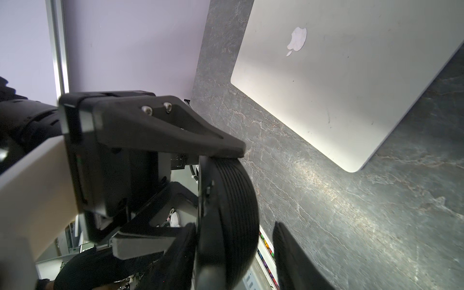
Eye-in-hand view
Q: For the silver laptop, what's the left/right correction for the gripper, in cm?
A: 11.9 centimetres to the right.
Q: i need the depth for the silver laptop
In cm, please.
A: About 18.6 centimetres.
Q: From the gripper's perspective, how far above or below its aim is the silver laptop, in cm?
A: 6.4 centimetres up.
